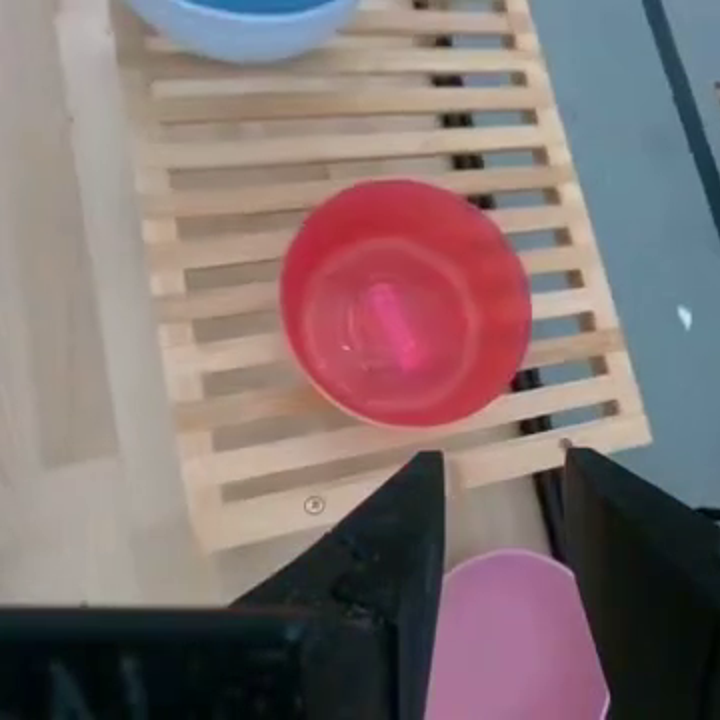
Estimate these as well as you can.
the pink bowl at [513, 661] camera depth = 0.481 meters
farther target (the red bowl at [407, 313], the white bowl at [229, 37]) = the red bowl
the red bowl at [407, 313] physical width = 0.119 meters
